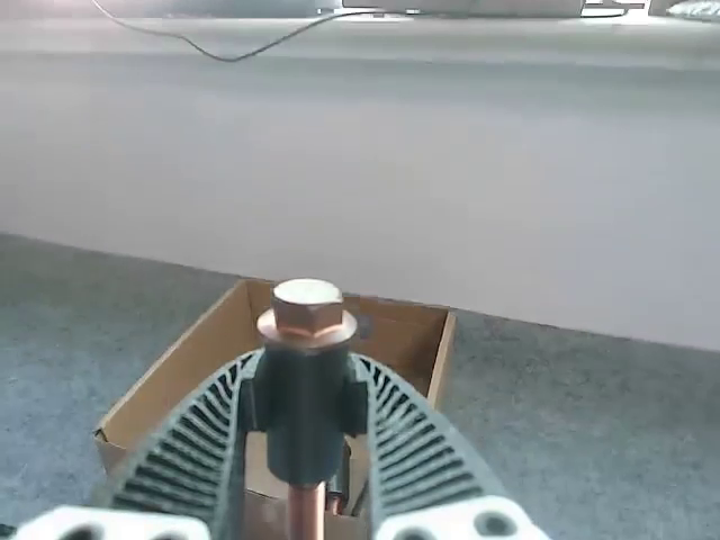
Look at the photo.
distance from camera to pixel (66, 485), in cm? -> around 35.5 cm
What is the distance between the camera and pixel (107, 379), in cm? -> around 45.9 cm
distance from pixel (397, 416) to pixel (107, 379), in cm? -> around 43.9 cm
Out of pixel (397, 416) and pixel (205, 146), which is closer in? -> pixel (397, 416)
